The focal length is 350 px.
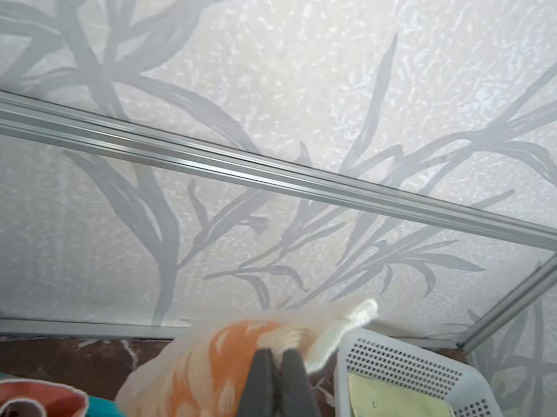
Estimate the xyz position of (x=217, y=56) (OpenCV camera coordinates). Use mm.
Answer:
(-68, -161, 376)

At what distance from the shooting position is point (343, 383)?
623 millimetres

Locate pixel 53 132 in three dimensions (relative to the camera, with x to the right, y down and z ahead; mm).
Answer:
(-254, -81, 387)

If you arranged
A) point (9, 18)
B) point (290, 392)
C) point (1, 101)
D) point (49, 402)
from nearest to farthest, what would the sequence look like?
1. point (290, 392)
2. point (9, 18)
3. point (1, 101)
4. point (49, 402)

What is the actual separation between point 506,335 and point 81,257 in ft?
3.171

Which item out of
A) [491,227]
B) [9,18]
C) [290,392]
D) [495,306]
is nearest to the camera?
[290,392]

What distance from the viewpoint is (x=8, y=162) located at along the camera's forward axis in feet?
1.379

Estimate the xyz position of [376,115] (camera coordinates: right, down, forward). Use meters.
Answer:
(0.135, -0.121, 0.464)

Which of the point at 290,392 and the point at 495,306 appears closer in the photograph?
the point at 290,392

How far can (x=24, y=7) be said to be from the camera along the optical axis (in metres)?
0.316

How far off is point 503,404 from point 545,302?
261 millimetres

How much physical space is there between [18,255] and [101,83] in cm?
30.3

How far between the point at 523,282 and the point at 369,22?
0.766 metres

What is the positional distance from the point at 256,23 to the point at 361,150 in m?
0.230

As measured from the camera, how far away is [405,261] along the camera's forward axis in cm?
71.2

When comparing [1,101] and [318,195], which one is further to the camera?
[318,195]

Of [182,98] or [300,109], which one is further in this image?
[300,109]

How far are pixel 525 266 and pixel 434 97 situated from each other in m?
0.563

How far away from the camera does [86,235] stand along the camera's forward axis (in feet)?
1.708

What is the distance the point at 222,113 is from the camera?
1.394ft

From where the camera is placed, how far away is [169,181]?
0.481m

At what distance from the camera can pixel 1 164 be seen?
420 mm

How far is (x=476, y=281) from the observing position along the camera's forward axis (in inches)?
32.26
